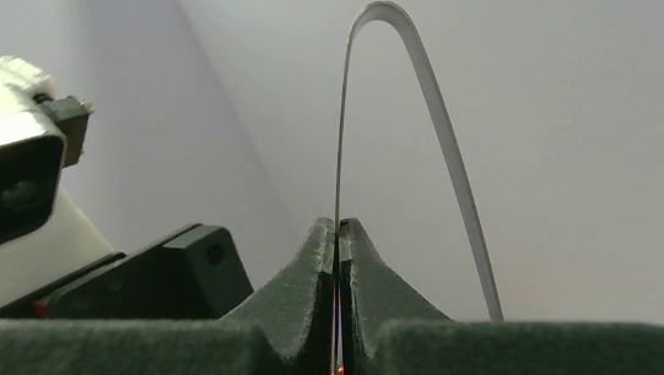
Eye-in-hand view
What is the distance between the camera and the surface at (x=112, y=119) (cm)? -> 85.7 cm.
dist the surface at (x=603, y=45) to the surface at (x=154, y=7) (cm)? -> 73.1 cm.
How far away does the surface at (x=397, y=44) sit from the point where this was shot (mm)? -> 719 mm.
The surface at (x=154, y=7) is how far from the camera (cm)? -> 93.3 cm.
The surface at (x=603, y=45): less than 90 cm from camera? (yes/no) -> Yes.
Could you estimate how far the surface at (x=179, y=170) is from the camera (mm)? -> 909 mm.
